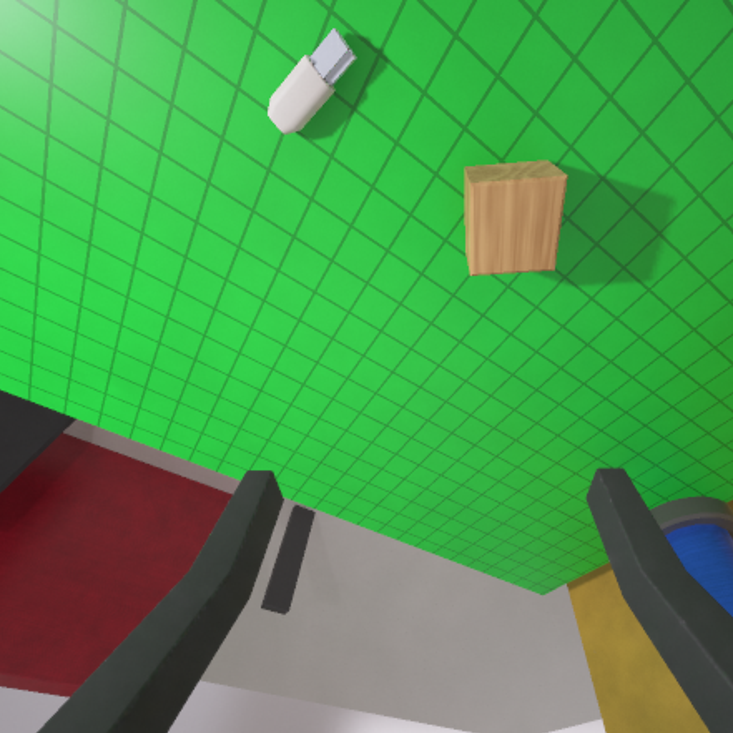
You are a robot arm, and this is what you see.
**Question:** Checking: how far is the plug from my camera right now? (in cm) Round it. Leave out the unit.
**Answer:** 17

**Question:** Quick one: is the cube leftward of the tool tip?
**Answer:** Nope.

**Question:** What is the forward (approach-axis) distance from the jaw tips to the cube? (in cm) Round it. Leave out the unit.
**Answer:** 13

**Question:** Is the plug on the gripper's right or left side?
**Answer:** left

